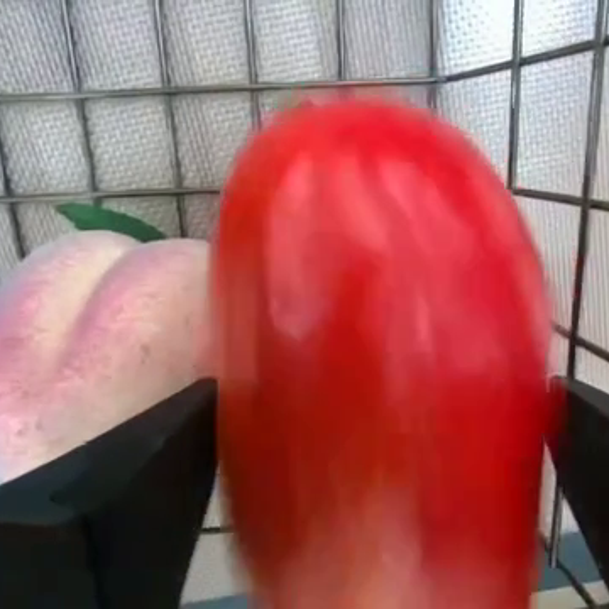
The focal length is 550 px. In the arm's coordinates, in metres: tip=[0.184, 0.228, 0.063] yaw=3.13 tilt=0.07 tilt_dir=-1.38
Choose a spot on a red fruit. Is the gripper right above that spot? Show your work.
Red fruit: pixel (369, 339)
Going straight down, the gripper lands at: (382, 400)
Offset right in the picture ≈ -0.004 m
Offset up in the picture ≈ 0.020 m
Picture right, in the arm's axes = (cos(yaw), sin(yaw)) = (cos(3.13), sin(3.13)) = (-1.000, 0.012)
Picture up, in the arm's axes = (-sin(yaw), cos(yaw)) = (-0.012, -1.000)
Move = offset right × picture right + offset up × picture up = -0.004 × (-1.000, 0.012) + 0.020 × (-0.012, -1.000) = (0.004, -0.020) m
New position = tip + move = (0.184, 0.228) + (0.004, -0.020) = (0.188, 0.208) m
Length of the move = √(0.004² + (-0.020)²) = 0.02040 m
Lined up (within 0.02 m)? 0.02040 ≥ 0.02, so no
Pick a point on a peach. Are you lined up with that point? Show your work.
Peach: pixel (85, 354)
Going straight down, the gripper lands at: (382, 400)
Offset right in the picture ≈ -0.061 m
Offset up in the picture ≈ 0.006 m
Picture right, in the arm's axes = (cos(yaw), sin(yaw)) = (cos(3.13), sin(3.13)) = (-1.000, 0.012)
Picture up, in the arm's axes = (-sin(yaw), cos(yaw)) = (-0.012, -1.000)
Move = offset right × picture right + offset up × picture up = -0.061 × (-1.000, 0.012) + 0.006 × (-0.012, -1.000) = (0.061, -0.007) m
New position = tip + move = (0.184, 0.228) + (0.061, -0.007) = (0.245, 0.221) m
Length of the move = √(0.061² + (-0.007)²) = 0.061 m
Lined up (within 0.02 m)? 0.061 ≥ 0.02, so no
